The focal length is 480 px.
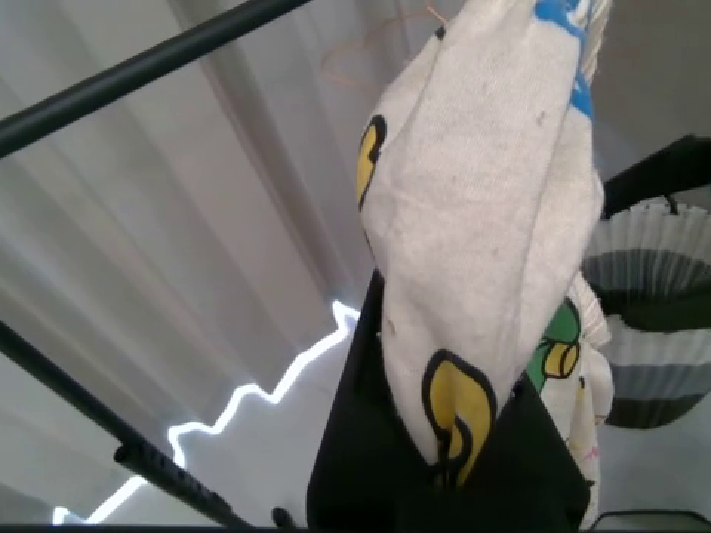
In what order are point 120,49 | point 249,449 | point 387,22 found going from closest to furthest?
point 120,49 < point 387,22 < point 249,449

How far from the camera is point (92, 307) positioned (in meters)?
1.04

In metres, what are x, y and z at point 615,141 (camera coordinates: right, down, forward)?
(0.908, -0.438, 1.640)

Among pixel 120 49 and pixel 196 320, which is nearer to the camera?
pixel 120 49

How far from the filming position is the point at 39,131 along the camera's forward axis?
35.4 cm

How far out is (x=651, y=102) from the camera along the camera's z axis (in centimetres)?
148.4

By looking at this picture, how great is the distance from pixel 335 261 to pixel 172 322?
48.4 centimetres

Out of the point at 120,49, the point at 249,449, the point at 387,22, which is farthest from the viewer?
the point at 249,449

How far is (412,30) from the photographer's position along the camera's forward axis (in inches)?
45.65

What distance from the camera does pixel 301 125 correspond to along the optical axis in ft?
3.71

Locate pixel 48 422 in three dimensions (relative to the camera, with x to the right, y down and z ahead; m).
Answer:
(-0.692, 0.352, 1.100)

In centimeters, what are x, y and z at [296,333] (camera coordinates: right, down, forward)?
(-18.2, 21.1, 151.2)

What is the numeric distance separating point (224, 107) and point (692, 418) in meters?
1.29

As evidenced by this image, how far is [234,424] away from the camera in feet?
4.57

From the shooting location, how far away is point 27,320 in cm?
97.8

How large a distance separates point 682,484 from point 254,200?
3.855 ft

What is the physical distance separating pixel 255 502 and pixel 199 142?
0.90 metres

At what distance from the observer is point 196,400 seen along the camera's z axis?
136.2cm

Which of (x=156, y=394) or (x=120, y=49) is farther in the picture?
(x=156, y=394)

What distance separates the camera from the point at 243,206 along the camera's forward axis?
1159 mm

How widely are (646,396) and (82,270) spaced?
47.14 inches

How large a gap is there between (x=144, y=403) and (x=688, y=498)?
51.38 inches

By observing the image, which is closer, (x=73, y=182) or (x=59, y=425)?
(x=73, y=182)
